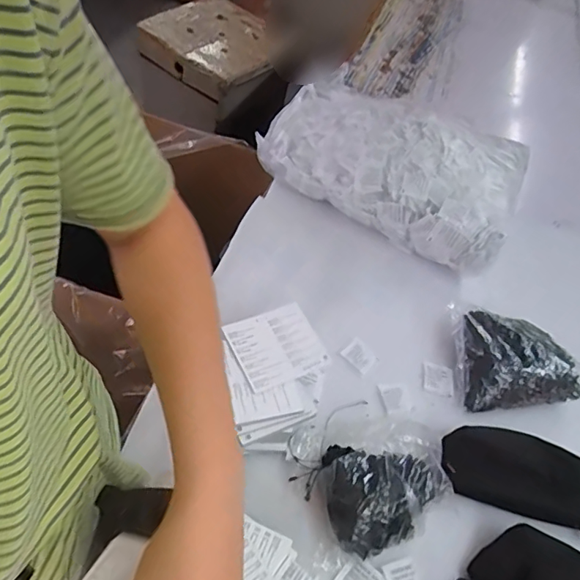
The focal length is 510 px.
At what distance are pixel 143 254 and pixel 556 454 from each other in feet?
1.700

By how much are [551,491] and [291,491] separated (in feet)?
0.935

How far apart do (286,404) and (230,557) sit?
22.3cm

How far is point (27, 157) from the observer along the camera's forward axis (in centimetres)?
24.5

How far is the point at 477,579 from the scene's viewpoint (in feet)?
1.708

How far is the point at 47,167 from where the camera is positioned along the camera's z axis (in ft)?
0.830

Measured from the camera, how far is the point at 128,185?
32.5cm

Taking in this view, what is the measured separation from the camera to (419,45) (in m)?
1.306

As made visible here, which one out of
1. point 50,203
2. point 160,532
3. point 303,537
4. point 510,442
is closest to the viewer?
point 50,203

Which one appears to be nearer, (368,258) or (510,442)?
(510,442)

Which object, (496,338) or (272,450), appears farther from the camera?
(496,338)

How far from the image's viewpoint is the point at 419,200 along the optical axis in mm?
752

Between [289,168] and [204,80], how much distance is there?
95.6 cm

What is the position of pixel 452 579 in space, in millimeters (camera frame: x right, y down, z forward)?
(167, 297, 519)

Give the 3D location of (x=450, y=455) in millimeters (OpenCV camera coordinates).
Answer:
(183, 190, 579)

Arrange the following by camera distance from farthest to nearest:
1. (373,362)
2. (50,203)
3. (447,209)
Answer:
(447,209) > (373,362) > (50,203)

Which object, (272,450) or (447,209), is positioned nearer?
(272,450)

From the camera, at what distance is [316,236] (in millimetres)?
805

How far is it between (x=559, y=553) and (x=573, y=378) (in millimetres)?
224

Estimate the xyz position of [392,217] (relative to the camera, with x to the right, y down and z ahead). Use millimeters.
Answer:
(153, -107, 752)

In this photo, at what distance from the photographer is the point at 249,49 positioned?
1651 millimetres

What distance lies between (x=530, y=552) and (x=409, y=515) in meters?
0.132

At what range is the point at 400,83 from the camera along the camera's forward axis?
1.155m
